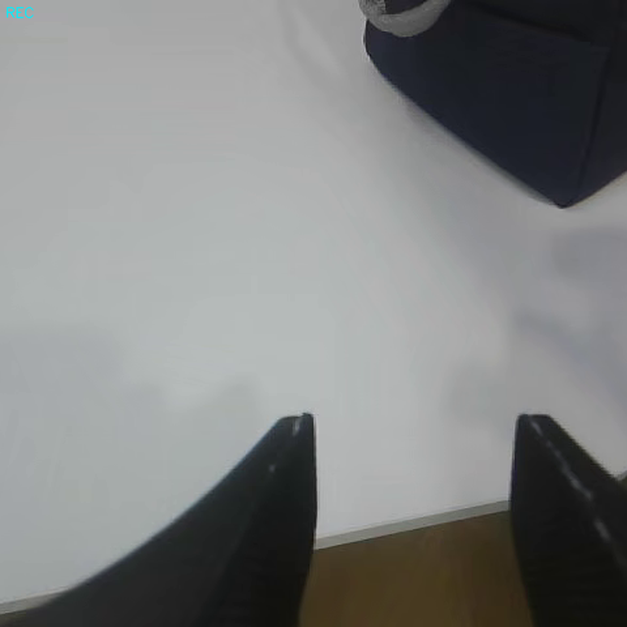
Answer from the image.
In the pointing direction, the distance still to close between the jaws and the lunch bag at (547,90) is 224 millimeters.
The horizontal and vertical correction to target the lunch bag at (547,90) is 66 millimeters to the right and 55 millimeters up.
